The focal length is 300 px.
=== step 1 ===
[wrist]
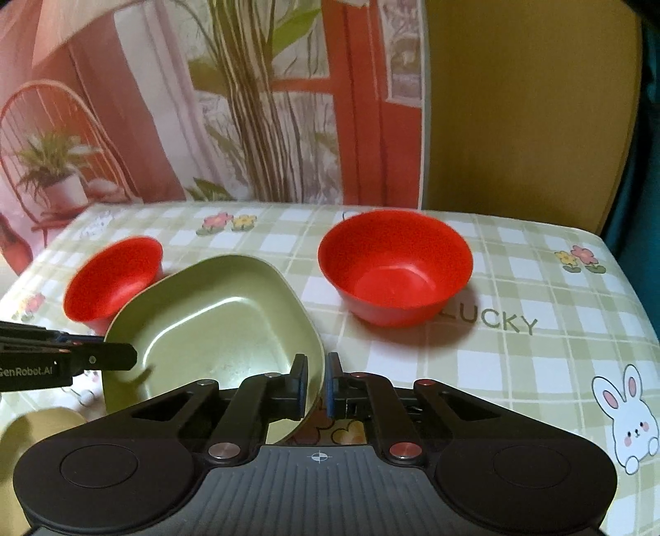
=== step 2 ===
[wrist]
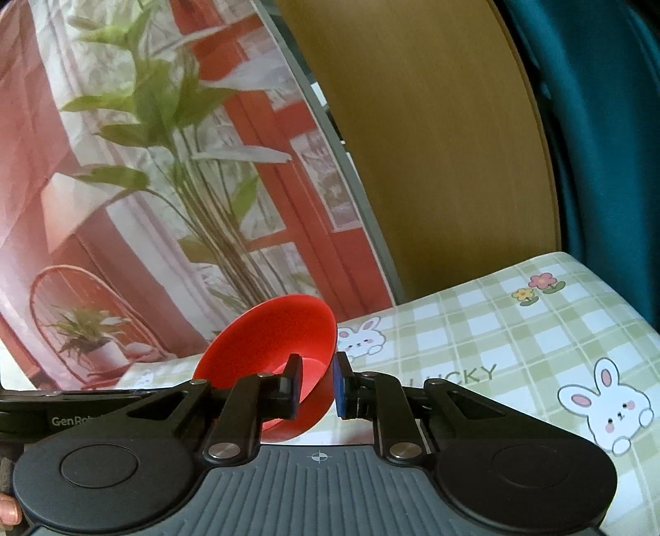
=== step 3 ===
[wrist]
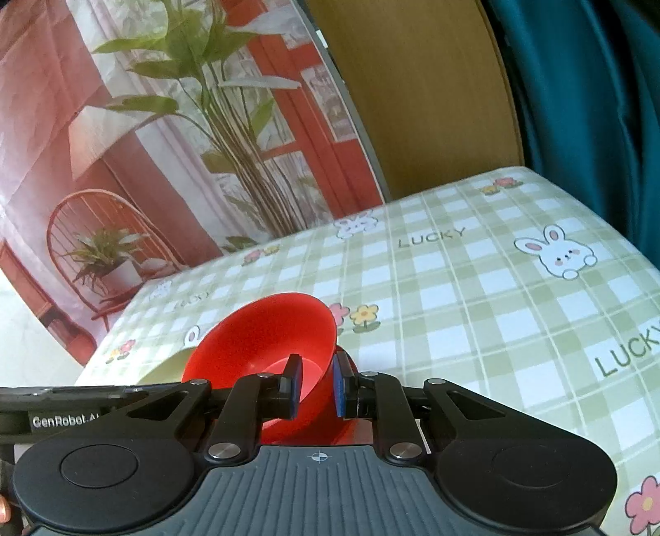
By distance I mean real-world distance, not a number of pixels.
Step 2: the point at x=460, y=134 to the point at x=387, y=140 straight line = 10.4 cm
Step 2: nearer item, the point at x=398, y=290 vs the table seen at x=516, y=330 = the table seen at x=516, y=330
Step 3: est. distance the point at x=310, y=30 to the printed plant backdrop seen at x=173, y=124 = 30.9 cm
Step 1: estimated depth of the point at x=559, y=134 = 26.1 cm
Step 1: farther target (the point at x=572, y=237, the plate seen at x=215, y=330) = the point at x=572, y=237
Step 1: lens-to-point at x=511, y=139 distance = 29.8 cm
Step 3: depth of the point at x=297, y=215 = 62.3 cm
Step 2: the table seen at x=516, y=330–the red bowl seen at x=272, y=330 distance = 26.6 cm
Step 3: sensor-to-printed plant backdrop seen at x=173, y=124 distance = 49.2 cm
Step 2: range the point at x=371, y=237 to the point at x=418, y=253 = 8.0 cm
